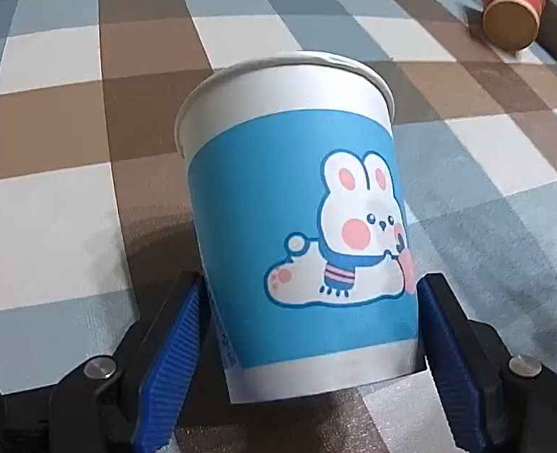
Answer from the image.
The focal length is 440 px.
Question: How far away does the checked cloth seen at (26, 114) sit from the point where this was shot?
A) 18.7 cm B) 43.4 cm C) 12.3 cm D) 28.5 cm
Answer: A

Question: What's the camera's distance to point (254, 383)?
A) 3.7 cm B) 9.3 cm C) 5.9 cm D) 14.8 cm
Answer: B

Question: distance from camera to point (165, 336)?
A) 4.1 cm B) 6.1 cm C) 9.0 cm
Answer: C

